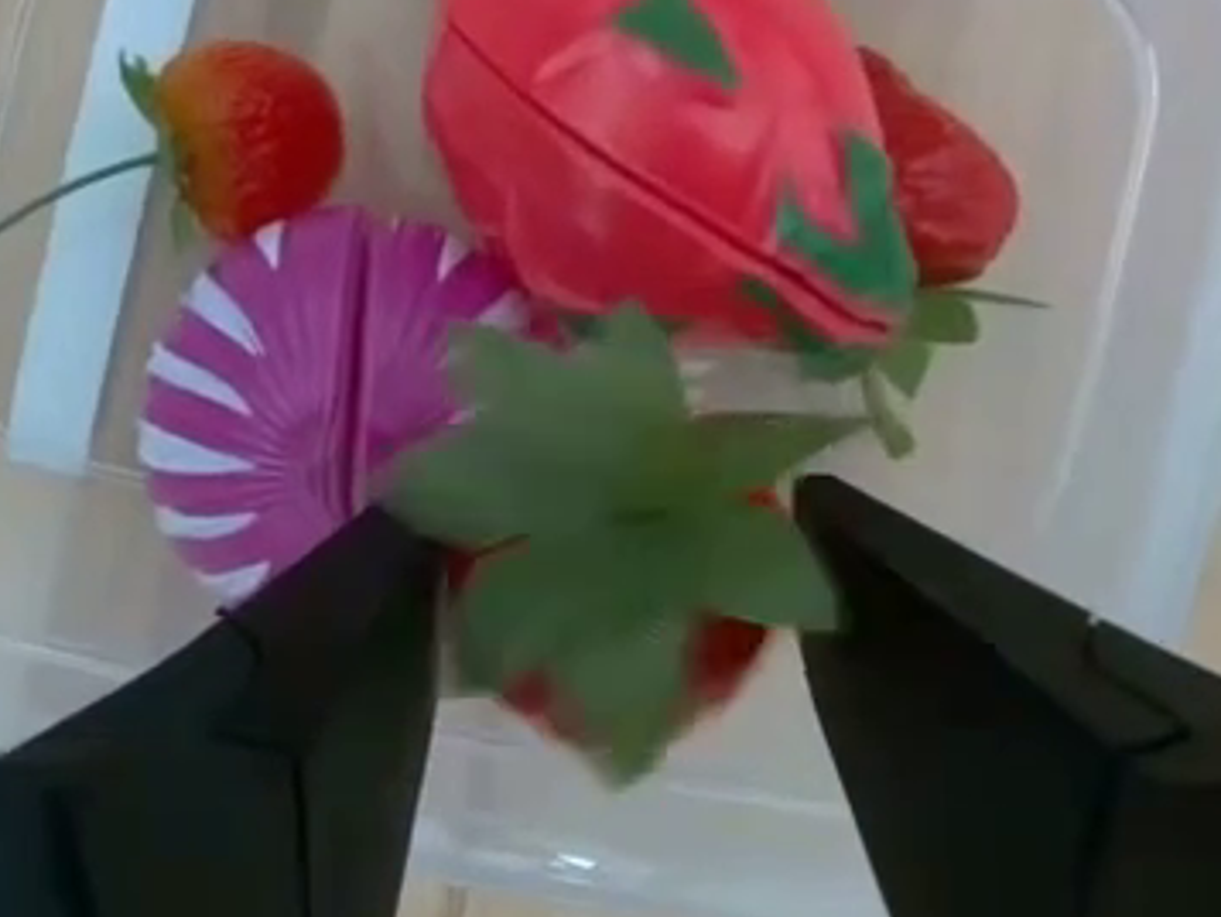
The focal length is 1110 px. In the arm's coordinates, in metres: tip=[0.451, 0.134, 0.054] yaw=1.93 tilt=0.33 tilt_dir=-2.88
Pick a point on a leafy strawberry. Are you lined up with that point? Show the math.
Leafy strawberry: pixel (586, 566)
Spot straight below the gripper: (613, 521)
Offset right in the image ≈ -0.005 m
Offset up in the image ≈ 0.001 m
Image right, in the arm's axes = (cos(yaw), sin(yaw)) = (cos(1.93), sin(1.93)) = (-0.352, 0.936)
Image up, in the arm's axes = (-sin(yaw), cos(yaw)) = (-0.936, -0.352)
Move = offset right × image right + offset up × image up = -0.005 × (-0.352, 0.936) + 0.001 × (-0.936, -0.352) = (0.001, -0.005) m
New position = tip + move = (0.451, 0.134) + (0.001, -0.005) = (0.452, 0.129) m
Distance to move = √(0.001² + (-0.005)²) = 0.005 m
Lined up (within 0.02 m)? 0.005 < 0.02, so yes
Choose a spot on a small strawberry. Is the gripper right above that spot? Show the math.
Small strawberry: pixel (241, 121)
Spot straight below the gripper: (613, 521)
Offset right in the image ≈ -0.043 m
Offset up in the image ≈ 0.044 m
Image right, in the arm's axes = (cos(yaw), sin(yaw)) = (cos(1.93), sin(1.93)) = (-0.352, 0.936)
Image up, in the arm's axes = (-sin(yaw), cos(yaw)) = (-0.936, -0.352)
Move = offset right × image right + offset up × image up = -0.043 × (-0.352, 0.936) + 0.044 × (-0.936, -0.352) = (-0.026, -0.056) m
New position = tip + move = (0.451, 0.134) + (-0.026, -0.056) = (0.425, 0.078) m
Distance to move = √((-0.026)² + (-0.056)²) = 0.062 m
Lined up (within 0.02 m)? 0.062 ≥ 0.02, so no
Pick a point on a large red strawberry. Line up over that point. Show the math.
Large red strawberry: pixel (658, 73)
Spot straight below the gripper: (613, 521)
Offset right in the image ≈ 0.004 m
Offset up in the image ≈ 0.044 m
Image right, in the arm's axes = (cos(yaw), sin(yaw)) = (cos(1.93), sin(1.93)) = (-0.352, 0.936)
Image up, in the arm's axes = (-sin(yaw), cos(yaw)) = (-0.936, -0.352)
Move = offset right × image right + offset up × image up = 0.004 × (-0.352, 0.936) + 0.044 × (-0.936, -0.352) = (-0.043, -0.012) m
New position = tip + move = (0.451, 0.134) + (-0.043, -0.012) = (0.408, 0.122) m
Distance to move = √((-0.043)² + (-0.012)²) = 0.045 m
Already lined up (within 0.02 m)? 0.045 ≥ 0.02, so no
